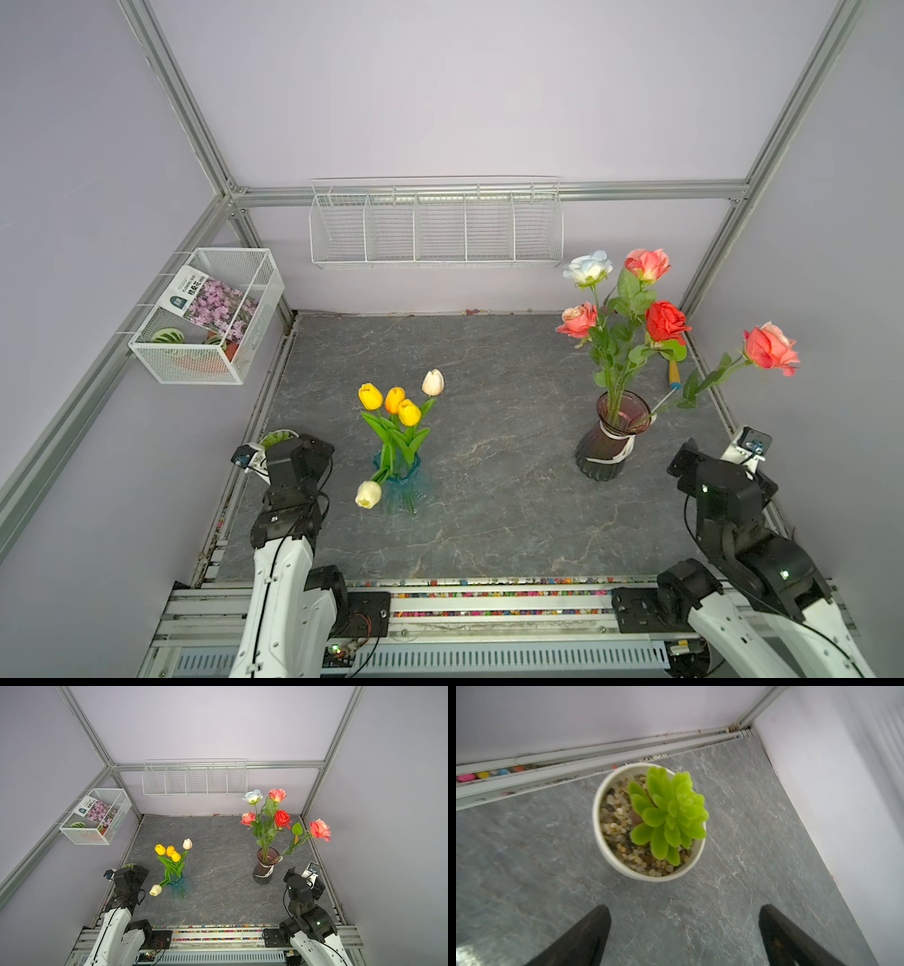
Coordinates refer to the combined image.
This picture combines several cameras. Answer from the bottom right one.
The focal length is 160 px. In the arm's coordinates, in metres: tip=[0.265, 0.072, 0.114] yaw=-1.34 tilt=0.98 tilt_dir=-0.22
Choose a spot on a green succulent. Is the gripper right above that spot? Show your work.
Green succulent: pixel (669, 812)
Spot straight below the gripper: (632, 902)
Error right in the image ~ -0.017 m (as if seen from straight overhead; perspective puts the point's pixel right of the landing spot)
Error up in the image ~ 0.054 m
Image right, in the arm's axes = (cos(yaw), sin(yaw)) = (cos(-1.34), sin(-1.34)) = (0.229, -0.973)
Image up, in the arm's axes = (-sin(yaw), cos(yaw)) = (0.973, 0.229)
Move = error right * image right + error up * image up = -0.017 * (0.229, -0.973) + 0.054 * (0.973, 0.229) = (0.049, 0.029) m
New position = tip + move = (0.265, 0.072) + (0.049, 0.029) = (0.314, 0.101) m
Length of the move = sqrt(0.049**2 + 0.029**2) = 0.057 m
Lined up (within 0.02 m)? 0.057 >= 0.02, so no
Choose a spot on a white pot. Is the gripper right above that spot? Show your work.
White pot: pixel (596, 822)
Spot straight below the gripper: (632, 902)
Error right in the image ~ -0.054 m
Error up in the image ~ 0.051 m
Image right, in the arm's axes = (cos(yaw), sin(yaw)) = (cos(-1.34), sin(-1.34)) = (0.229, -0.973)
Image up, in the arm's axes = (-sin(yaw), cos(yaw)) = (0.973, 0.229)
Move = error right * image right + error up * image up = -0.054 * (0.229, -0.973) + 0.051 * (0.973, 0.229) = (0.037, 0.064) m
New position = tip + move = (0.265, 0.072) + (0.037, 0.064) = (0.302, 0.136) m
Length of the move = sqrt(0.037**2 + 0.064**2) = 0.074 m
Lined up (within 0.02 m)? 0.074 >= 0.02, so no
